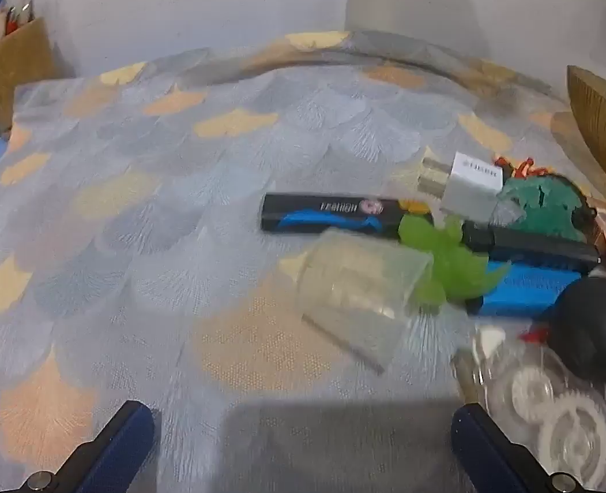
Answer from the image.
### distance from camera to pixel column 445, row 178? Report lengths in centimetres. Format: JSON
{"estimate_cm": 20.4}

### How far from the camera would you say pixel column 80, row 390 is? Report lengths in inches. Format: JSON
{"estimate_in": 4.5}

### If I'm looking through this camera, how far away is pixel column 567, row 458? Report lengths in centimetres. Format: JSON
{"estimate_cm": 8.5}

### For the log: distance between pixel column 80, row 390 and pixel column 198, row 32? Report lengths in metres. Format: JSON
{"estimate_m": 0.371}

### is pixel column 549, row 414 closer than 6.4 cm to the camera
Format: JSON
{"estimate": false}

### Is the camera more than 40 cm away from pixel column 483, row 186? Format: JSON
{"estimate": false}

